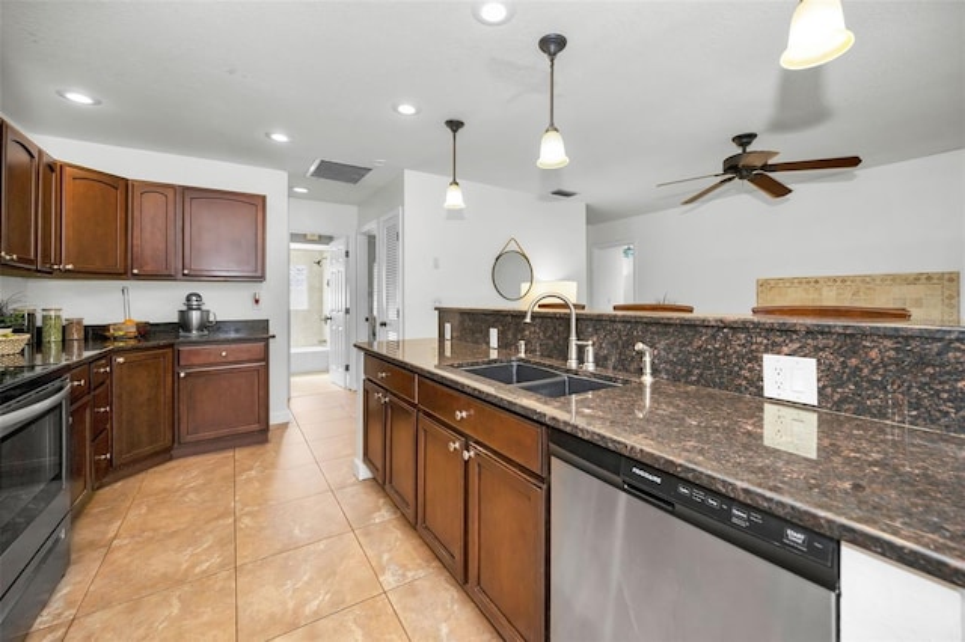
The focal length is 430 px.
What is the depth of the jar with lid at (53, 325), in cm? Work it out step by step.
Opposite edges: (51, 307), (52, 342)
Real span ≈ 22.2 cm
Span in pixels = √((52 - 51)² + (342 - 307)²) = 35 px
Distance from the camera = focal length × real span / span in pixels = 430 × 22.2 / 35 = 272.7 cm
